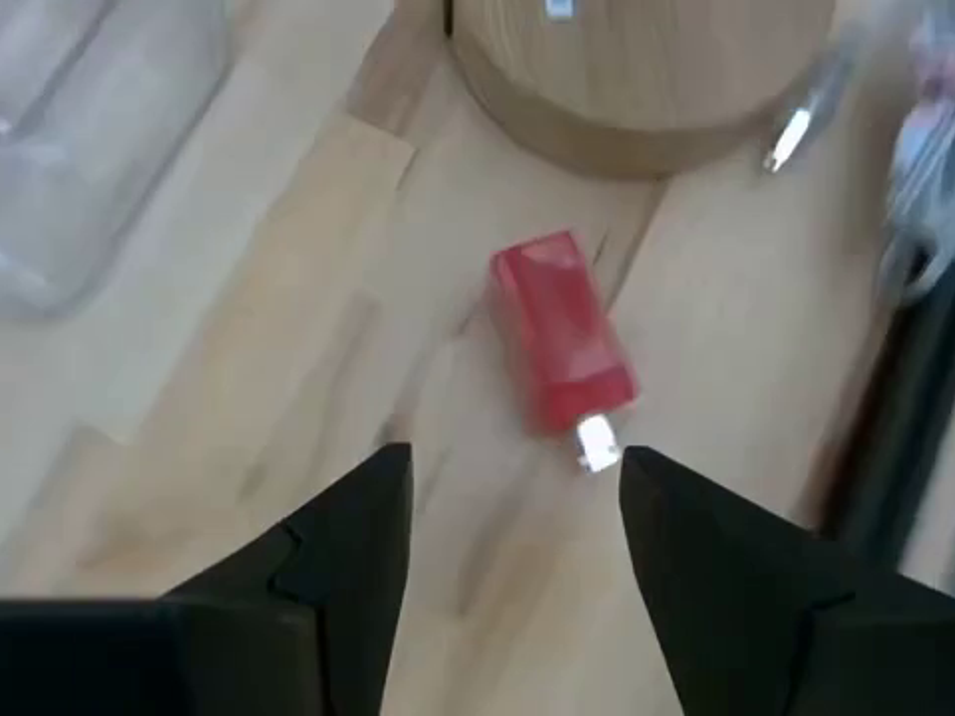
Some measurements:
fingertips to the red translucent rectangular block seen at (570, 364): 8.6 centimetres
